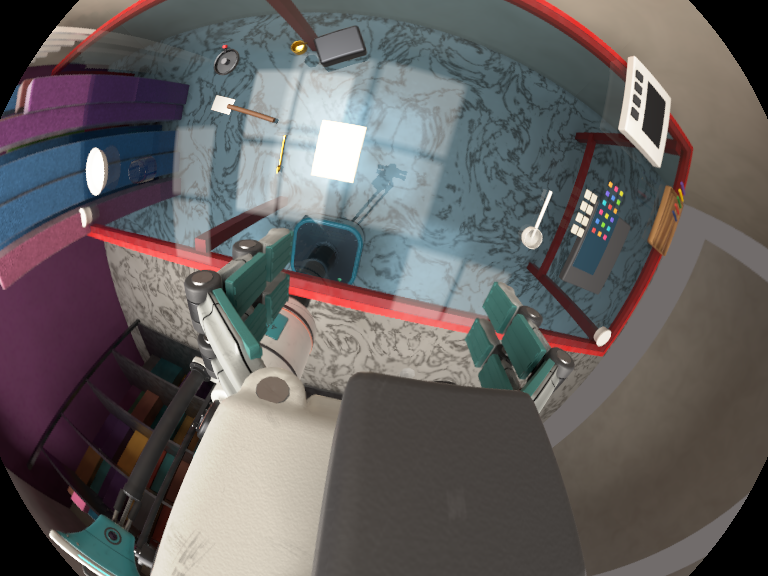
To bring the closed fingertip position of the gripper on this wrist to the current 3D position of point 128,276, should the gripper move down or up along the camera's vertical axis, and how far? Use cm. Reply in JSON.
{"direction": "up", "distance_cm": 14.3}

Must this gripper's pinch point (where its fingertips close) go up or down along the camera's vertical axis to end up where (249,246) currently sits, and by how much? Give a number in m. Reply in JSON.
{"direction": "up", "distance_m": 0.020}

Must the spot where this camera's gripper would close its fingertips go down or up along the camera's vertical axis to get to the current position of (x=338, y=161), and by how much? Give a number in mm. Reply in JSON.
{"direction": "up", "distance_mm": 361}

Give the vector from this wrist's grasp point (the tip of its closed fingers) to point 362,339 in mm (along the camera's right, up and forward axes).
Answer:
(-193, -455, 2055)

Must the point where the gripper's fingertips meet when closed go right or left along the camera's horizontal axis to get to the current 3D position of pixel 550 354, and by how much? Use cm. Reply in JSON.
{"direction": "right", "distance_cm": 6.8}

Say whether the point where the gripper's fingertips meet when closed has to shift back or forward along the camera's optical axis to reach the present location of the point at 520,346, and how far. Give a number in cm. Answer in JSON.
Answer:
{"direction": "back", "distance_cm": 4.5}

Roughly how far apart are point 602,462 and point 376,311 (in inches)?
193.88

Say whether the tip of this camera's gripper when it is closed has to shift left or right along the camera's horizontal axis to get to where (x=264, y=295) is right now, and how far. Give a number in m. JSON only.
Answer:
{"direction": "left", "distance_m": 0.065}

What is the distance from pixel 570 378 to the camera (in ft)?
8.261

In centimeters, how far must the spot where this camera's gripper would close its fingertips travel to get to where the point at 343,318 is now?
199.5

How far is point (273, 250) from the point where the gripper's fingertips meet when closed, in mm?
70

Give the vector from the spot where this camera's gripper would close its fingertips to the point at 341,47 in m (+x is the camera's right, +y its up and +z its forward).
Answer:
(-0.115, 0.639, 0.298)

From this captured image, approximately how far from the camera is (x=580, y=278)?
2.515ft

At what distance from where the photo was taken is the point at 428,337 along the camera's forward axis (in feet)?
7.129

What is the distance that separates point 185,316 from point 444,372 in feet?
9.431

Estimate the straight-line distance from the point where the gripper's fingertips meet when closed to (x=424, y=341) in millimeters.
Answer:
2131

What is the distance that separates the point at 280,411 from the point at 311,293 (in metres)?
0.868

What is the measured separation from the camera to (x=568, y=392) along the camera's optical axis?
2674 millimetres

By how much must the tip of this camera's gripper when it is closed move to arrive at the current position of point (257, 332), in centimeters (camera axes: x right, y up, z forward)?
(-6.4, -2.0, -3.9)

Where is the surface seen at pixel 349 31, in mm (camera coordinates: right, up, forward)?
(-92, 684, 420)
